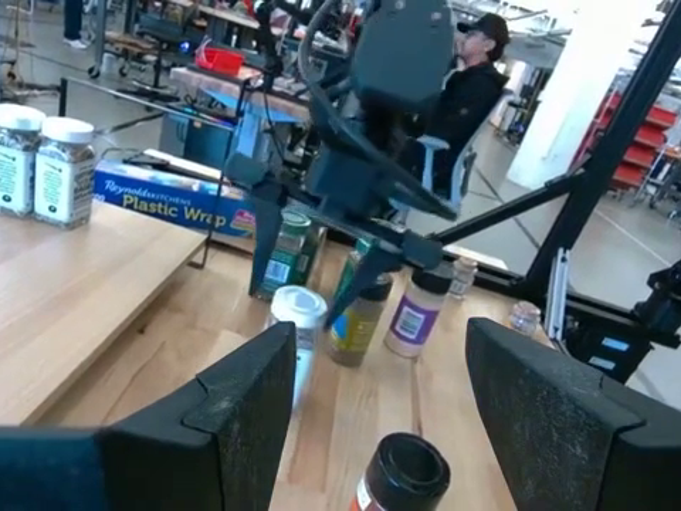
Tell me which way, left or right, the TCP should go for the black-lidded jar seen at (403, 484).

right

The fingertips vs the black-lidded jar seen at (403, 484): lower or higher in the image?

higher

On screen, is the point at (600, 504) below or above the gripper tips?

below

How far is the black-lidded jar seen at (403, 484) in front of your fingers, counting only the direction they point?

4 in

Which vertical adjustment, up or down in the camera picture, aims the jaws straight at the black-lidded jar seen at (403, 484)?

down

